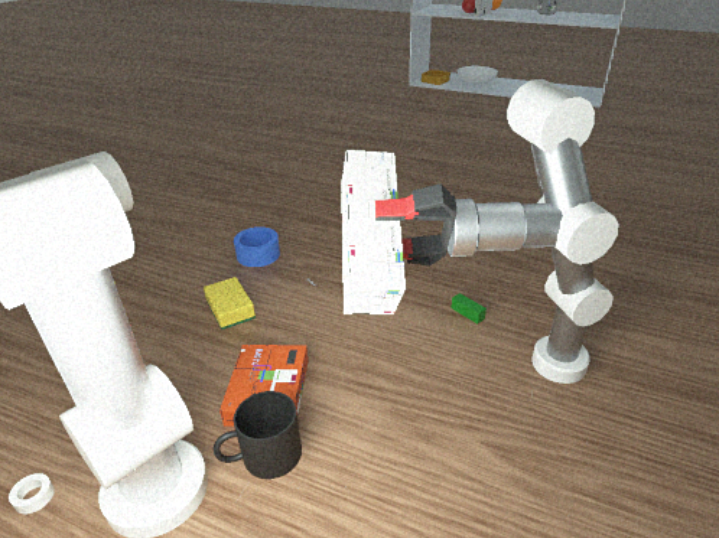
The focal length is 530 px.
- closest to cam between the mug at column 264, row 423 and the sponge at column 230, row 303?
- the mug
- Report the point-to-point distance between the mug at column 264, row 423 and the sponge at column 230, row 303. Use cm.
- around 30.9 centimetres
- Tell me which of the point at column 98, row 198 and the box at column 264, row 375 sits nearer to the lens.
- the point at column 98, row 198
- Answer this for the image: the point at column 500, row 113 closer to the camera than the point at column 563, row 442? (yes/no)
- no
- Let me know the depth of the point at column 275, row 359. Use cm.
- around 93.2 centimetres
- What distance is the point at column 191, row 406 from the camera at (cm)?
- around 90.4 centimetres
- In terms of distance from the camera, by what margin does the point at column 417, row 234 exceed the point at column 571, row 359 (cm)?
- around 43.6 centimetres
